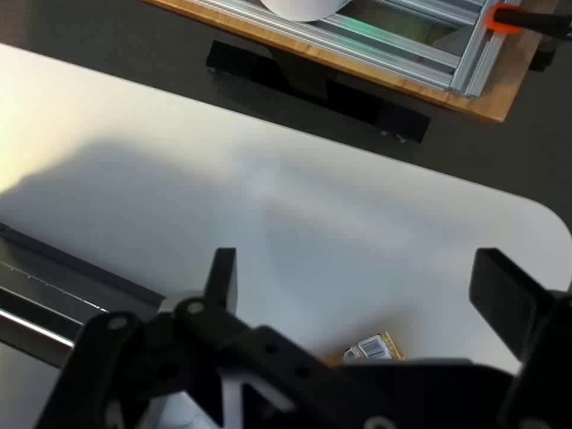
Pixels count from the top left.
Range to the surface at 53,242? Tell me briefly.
The surface at 53,242 sits 60.8 cm from the camera.
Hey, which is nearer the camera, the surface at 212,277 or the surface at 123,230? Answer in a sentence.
Of the surface at 212,277 and the surface at 123,230, the shallower in depth is the surface at 212,277.
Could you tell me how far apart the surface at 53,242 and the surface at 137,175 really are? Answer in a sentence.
Measured in 3D, the distance from the surface at 53,242 to the surface at 137,175 is 16.0 cm.
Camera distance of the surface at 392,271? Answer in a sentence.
In this image, the depth of the surface at 392,271 is roughly 55.3 cm.
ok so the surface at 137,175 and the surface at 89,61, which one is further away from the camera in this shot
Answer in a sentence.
Of the surface at 137,175 and the surface at 89,61, the more distant from the viewpoint is the surface at 89,61.
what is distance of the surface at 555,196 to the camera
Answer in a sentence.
Seen from the camera, the surface at 555,196 lies at a depth of 127.2 cm.
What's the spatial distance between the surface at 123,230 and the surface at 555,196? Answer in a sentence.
Going straight from the surface at 123,230 to the surface at 555,196 covers 120.2 cm.
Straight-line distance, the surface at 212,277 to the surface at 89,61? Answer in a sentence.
The real-world distance between the surface at 212,277 and the surface at 89,61 is approximately 152.2 cm.
